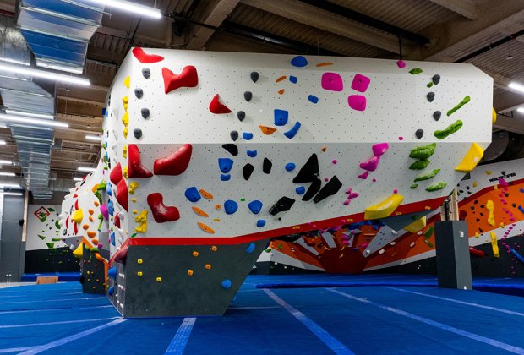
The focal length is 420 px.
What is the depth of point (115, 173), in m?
4.934
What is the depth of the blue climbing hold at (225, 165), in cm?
470.7
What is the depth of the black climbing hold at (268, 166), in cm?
482.0
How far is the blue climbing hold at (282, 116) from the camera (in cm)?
481.2
